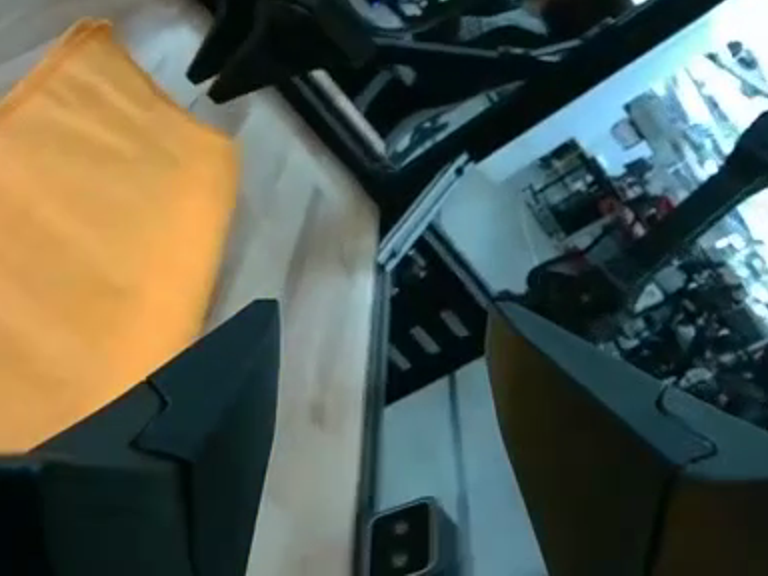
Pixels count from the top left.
left or right: gripper position relative to the orange towel @ (9, 295) in the image?
[A] right
[B] left
A

Would the fingertips move past the orange towel @ (9, 295) with the gripper advancing 0.2 meters?
[A] No
[B] Yes
B

